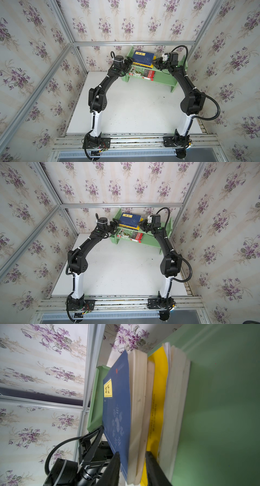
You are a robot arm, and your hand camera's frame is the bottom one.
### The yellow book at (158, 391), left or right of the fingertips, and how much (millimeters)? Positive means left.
-28

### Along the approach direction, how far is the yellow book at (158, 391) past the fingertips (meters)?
0.027

